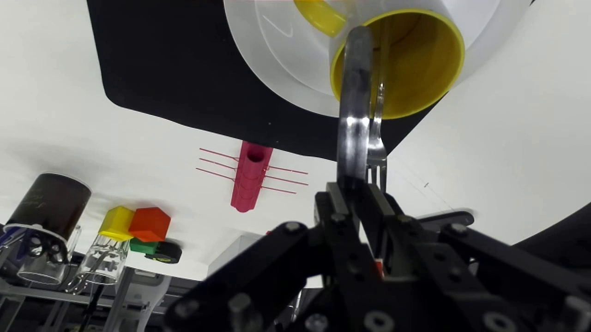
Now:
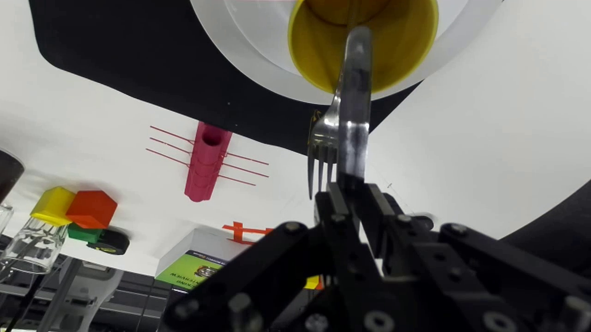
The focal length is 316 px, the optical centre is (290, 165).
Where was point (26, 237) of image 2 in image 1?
[95, 253]
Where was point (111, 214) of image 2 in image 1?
[166, 227]
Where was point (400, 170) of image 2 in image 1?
[436, 171]
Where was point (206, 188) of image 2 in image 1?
[251, 199]
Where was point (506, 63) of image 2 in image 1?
[536, 64]
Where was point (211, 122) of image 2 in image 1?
[254, 141]
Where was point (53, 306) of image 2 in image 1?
[113, 312]
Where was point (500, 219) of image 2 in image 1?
[544, 211]
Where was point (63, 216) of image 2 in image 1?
[126, 232]
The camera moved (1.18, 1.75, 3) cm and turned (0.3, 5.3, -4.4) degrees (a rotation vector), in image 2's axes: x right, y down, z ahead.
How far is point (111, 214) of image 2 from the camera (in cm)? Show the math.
Match in image 1: (166, 227)
Lens distortion: small
Without the rotation = (166, 227) rotated by (-0.3, -5.3, 4.4) degrees = (126, 220)
Shift in x = 126 - 111 = 15 px
Pixels from centre = 126 - 290 = -164 px
Depth = (focal length * move right - pixels from centre * move ahead) / shift = (316 * 1.18 - (-164) * 3) / 15 = (372.88 - (-492)) / 15 = 864.88 / 15 = 57.7 cm
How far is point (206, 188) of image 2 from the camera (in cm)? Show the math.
Match in image 1: (251, 199)
Lens distortion: small
Without the rotation = (251, 199) rotated by (-0.3, -5.3, 4.4) degrees = (218, 197)
Shift in x = 218 - 206 = 12 px
Pixels from centre = 218 - 290 = -72 px
Depth = (focal length * move right - pixels from centre * move ahead) / shift = (316 * 1.18 - (-72) * 3) / 12 = (372.88 - (-216)) / 12 = 588.88 / 12 = 49.1 cm
